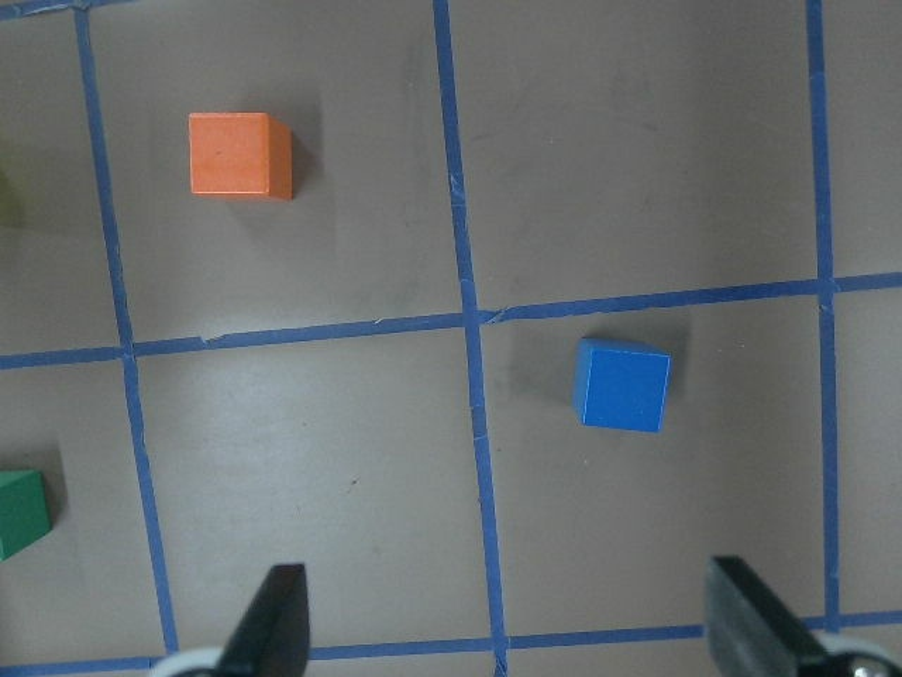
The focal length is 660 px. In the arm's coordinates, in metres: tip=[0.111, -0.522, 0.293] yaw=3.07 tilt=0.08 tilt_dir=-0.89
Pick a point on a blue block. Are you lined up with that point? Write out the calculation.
Blue block: at (622, 377)
Going straight down, the gripper lands at: (495, 398)
Offset right in the image ~ 0.076 m
Offset up in the image ~ 0.020 m
Image right, in the arm's axes = (cos(yaw), sin(yaw)) = (cos(3.07), sin(3.07)) = (-0.997, 0.072)
Image up, in the arm's axes = (-sin(yaw), cos(yaw)) = (-0.072, -0.997)
Move = offset right * image right + offset up * image up = 0.076 * (-0.997, 0.072) + 0.020 * (-0.072, -0.997) = (-0.077, -0.014) m
Target = tip + move = (0.111, -0.522) + (-0.077, -0.014) = (0.034, -0.536) m
Distance to move = sqrt((-0.077)**2 + (-0.014)**2) = 0.078 m
Lined up (within 0.02 m)? 0.078 >= 0.02, so no
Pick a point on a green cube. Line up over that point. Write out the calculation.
Green cube: at (23, 504)
Going straight down, the gripper lands at: (495, 398)
Offset right in the image ~ -0.333 m
Offset up in the image ~ -0.068 m
Image right, in the arm's axes = (cos(yaw), sin(yaw)) = (cos(3.07), sin(3.07)) = (-0.997, 0.072)
Image up, in the arm's axes = (-sin(yaw), cos(yaw)) = (-0.072, -0.997)
Move = offset right * image right + offset up * image up = -0.333 * (-0.997, 0.072) + (-0.068) * (-0.072, -0.997) = (0.337, 0.044) m
Target = tip + move = (0.111, -0.522) + (0.337, 0.044) = (0.448, -0.478) m
Distance to move = sqrt(0.337**2 + 0.044**2) = 0.340 m
Lined up to begin with (within 0.02 m)? 0.340 >= 0.02, so no
